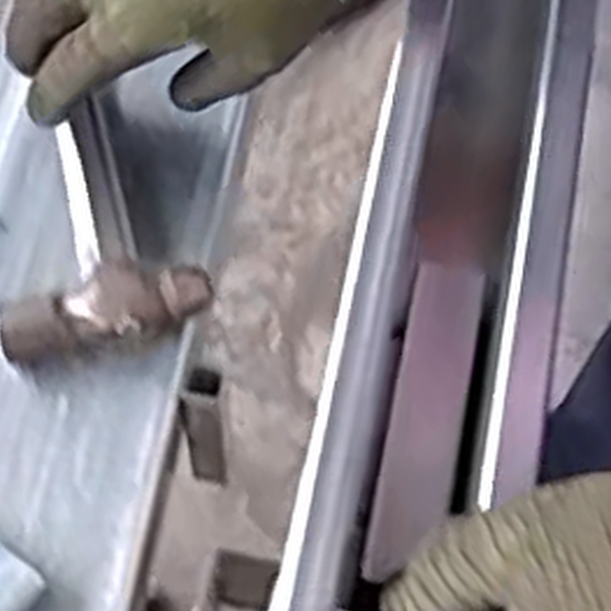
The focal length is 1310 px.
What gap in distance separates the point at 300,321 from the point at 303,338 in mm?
25

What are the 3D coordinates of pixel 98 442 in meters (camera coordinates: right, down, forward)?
(-0.092, 0.061, 0.584)

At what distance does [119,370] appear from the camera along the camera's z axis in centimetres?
60.3

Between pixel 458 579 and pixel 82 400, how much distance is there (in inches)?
9.24

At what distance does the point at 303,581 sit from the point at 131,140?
0.30m

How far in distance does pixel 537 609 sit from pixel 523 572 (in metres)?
0.01

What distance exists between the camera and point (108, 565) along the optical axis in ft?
1.85

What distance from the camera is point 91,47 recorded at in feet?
1.83

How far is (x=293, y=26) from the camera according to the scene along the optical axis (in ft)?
1.86

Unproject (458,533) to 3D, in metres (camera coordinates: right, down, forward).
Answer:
(0.050, 0.074, 0.425)

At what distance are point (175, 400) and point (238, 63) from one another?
0.506ft

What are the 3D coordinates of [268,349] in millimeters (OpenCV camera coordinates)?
(-39, 47, 1382)

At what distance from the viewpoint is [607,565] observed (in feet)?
1.27

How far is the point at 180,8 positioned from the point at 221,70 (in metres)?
0.05

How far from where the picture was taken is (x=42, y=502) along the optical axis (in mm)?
568

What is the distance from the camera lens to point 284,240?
1.43m

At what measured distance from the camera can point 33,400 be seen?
0.59 meters

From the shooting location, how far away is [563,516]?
1.340 ft
